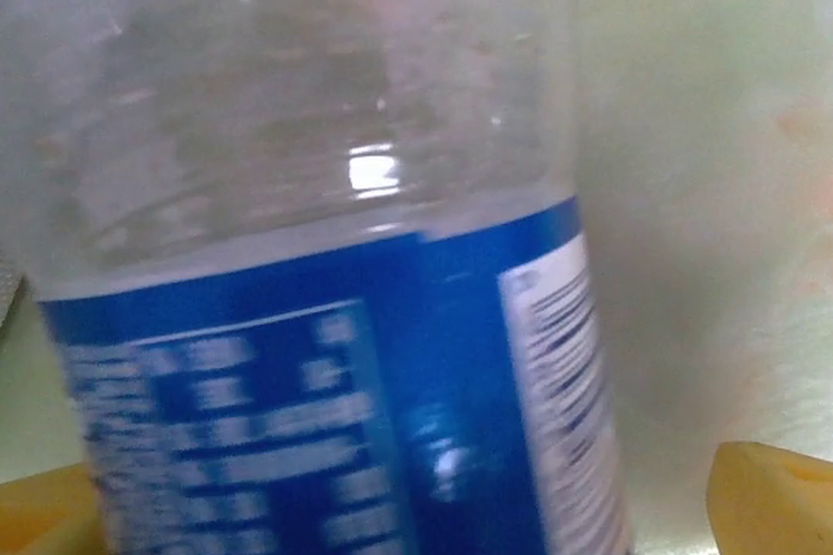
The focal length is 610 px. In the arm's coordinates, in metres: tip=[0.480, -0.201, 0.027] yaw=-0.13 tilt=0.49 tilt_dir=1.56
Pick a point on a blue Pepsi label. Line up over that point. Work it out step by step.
Blue Pepsi label: at (367, 429)
Going straight down, the gripper lands at: (458, 433)
Error right in the picture: about -0.005 m
Error up in the picture: about 0.014 m
Picture right, in the arm's axes = (cos(yaw), sin(yaw)) = (cos(-0.13), sin(-0.13)) = (0.992, -0.130)
Picture up, in the arm's axes = (-sin(yaw), cos(yaw)) = (0.130, 0.992)
Move = error right * picture right + error up * picture up = -0.005 * (0.992, -0.130) + 0.014 * (0.130, 0.992) = (-0.003, 0.015) m
New position = tip + move = (0.480, -0.201) + (-0.003, 0.015) = (0.477, -0.186) m
Distance to move = sqrt((-0.003)^2 + 0.015^2) = 0.015 m
Lined up to begin with (within 0.02 m)? 0.015 < 0.02, so yes
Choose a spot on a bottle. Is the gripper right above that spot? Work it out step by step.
Bottle: at (343, 73)
Going straight down, the gripper lands at: (458, 433)
Error right in the picture: about -0.018 m
Error up in the picture: about 0.056 m
Picture right, in the arm's axes = (cos(yaw), sin(yaw)) = (cos(-0.13), sin(-0.13)) = (0.992, -0.130)
Picture up, in the arm's axes = (-sin(yaw), cos(yaw)) = (0.130, 0.992)
Move = error right * picture right + error up * picture up = -0.018 * (0.992, -0.130) + 0.056 * (0.130, 0.992) = (-0.011, 0.058) m
New position = tip + move = (0.480, -0.201) + (-0.011, 0.058) = (0.469, -0.143) m
Distance to move = sqrt((-0.011)^2 + 0.058^2) = 0.059 m
Lined up (within 0.02 m)? 0.059 >= 0.02, so no
